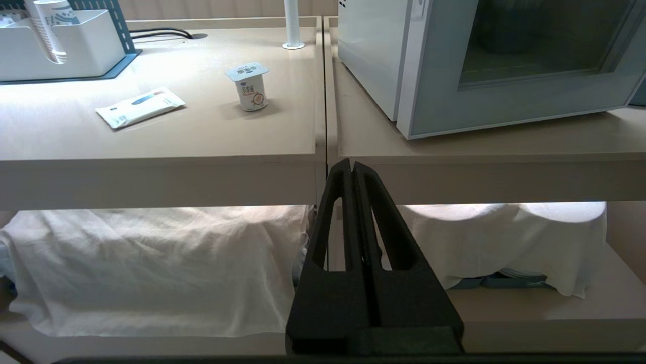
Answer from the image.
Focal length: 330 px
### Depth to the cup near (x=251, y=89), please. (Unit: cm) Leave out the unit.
53.8

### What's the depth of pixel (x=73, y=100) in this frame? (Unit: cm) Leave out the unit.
60.9

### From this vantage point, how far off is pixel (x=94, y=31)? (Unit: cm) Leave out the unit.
66.7

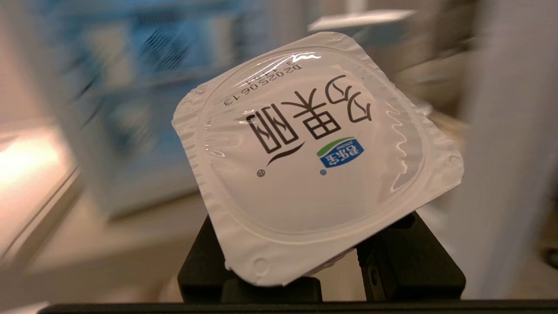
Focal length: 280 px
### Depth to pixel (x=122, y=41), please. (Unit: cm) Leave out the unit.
48.3

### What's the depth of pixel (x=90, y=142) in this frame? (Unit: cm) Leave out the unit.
46.6

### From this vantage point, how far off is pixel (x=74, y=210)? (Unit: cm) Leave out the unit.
52.8

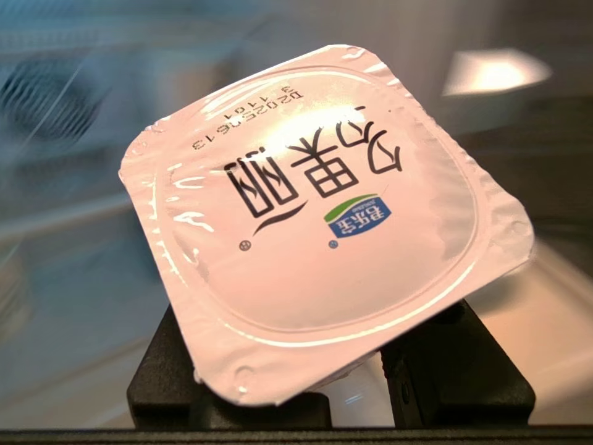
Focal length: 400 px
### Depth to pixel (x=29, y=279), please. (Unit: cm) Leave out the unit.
39.4

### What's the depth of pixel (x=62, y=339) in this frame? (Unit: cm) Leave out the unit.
36.5

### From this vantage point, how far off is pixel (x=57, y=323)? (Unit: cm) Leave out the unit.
37.7

